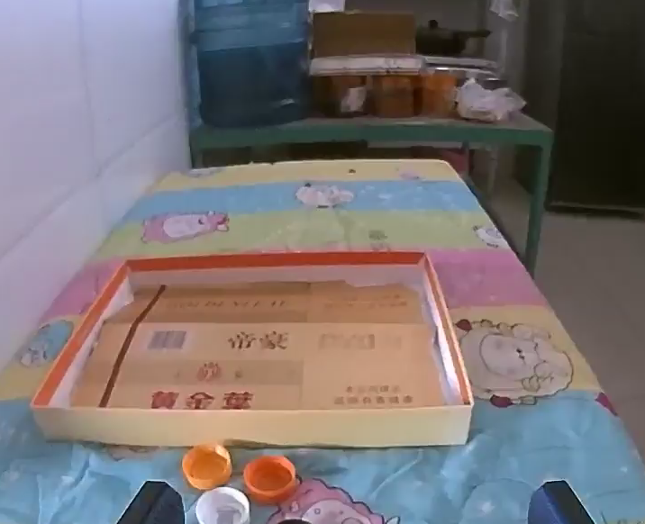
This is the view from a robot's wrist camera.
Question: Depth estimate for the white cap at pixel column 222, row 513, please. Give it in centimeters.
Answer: 29.4 centimetres

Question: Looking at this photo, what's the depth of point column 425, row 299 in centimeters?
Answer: 50.0 centimetres

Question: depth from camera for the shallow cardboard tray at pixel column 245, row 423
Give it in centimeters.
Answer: 33.4 centimetres

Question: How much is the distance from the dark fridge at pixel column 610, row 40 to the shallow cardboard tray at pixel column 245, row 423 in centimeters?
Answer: 215.8 centimetres

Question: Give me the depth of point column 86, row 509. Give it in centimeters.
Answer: 29.7 centimetres

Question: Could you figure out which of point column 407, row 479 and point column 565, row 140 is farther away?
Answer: point column 565, row 140

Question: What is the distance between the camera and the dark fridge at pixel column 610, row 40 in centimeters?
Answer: 185.7 centimetres

